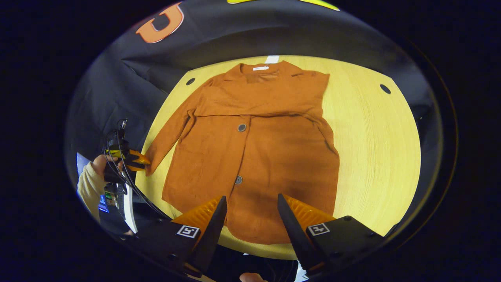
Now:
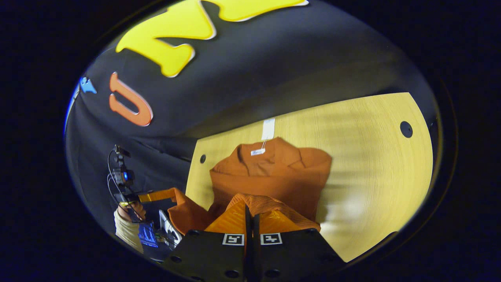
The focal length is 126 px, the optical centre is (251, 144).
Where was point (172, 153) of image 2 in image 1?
[154, 82]
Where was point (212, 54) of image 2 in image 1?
out of view
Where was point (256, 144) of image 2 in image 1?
[259, 65]
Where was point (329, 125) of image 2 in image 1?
[325, 67]
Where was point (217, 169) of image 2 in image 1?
[208, 82]
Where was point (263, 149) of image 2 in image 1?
[267, 67]
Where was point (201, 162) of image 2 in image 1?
[188, 84]
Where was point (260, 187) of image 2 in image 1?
[261, 89]
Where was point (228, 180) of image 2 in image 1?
[222, 86]
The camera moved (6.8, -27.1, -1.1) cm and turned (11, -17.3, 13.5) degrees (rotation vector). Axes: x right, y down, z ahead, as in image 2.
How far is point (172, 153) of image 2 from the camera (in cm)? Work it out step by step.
Same point in image 1: (154, 82)
Lens distortion: too large to triangulate
Estimated depth ≈ 80.6 cm
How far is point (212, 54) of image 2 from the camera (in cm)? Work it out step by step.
Same point in image 1: out of view, so can't triangulate
Estimated depth ≈ 18.1 cm
